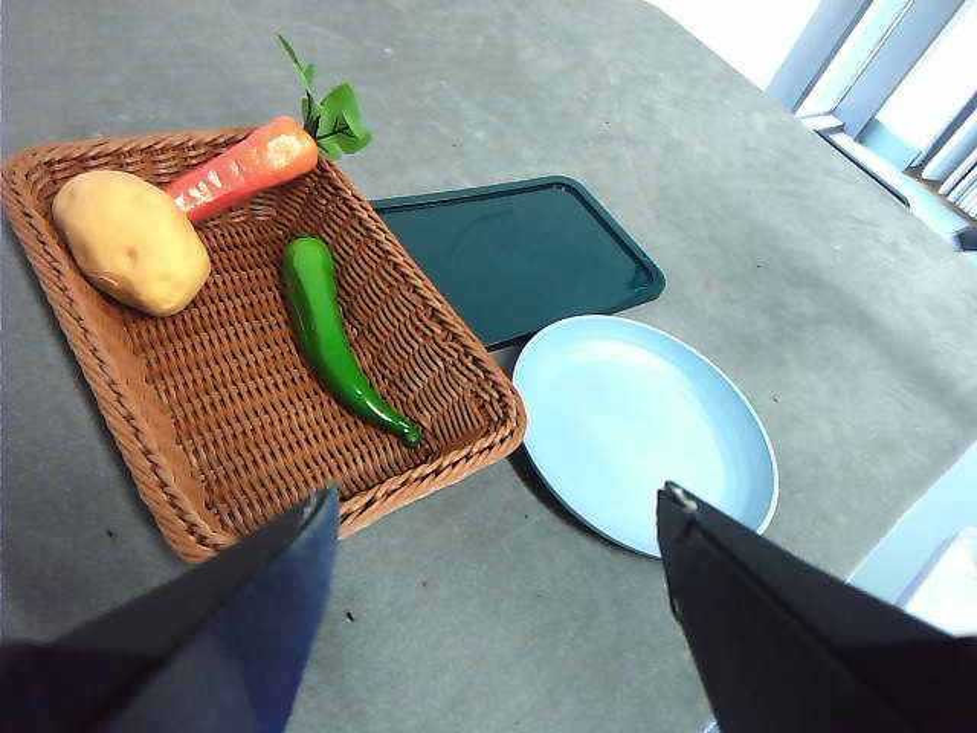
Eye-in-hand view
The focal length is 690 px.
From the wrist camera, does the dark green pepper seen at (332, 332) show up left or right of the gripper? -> left
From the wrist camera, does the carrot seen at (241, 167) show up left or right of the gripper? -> left
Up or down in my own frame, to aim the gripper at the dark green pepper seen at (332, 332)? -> down
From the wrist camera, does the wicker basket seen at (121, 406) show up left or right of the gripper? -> left
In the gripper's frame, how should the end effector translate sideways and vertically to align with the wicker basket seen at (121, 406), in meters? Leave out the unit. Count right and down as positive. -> [-0.170, 0.054]
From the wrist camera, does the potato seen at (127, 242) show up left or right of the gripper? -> left
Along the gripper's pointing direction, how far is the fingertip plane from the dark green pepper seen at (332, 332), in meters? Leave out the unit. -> 0.279
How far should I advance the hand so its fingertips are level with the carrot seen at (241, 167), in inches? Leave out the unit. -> 13.2
